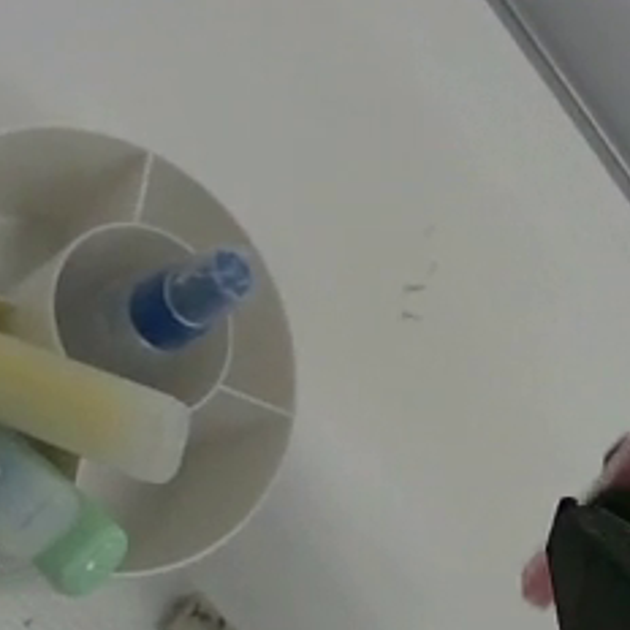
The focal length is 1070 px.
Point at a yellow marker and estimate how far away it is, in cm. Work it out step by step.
Position in the image: (61, 400)
Edges: (11, 427), (41, 348)
Apparent span = sqrt((41 - 11)^2 + (427 - 348)^2) = 85 px
True span: about 2.3 cm
Distance from the camera = focal length * true span / apparent span = 1070 * 2.3 / 85 = 29.0 cm
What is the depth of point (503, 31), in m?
0.669
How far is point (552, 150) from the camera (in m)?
0.670
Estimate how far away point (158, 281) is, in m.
0.303
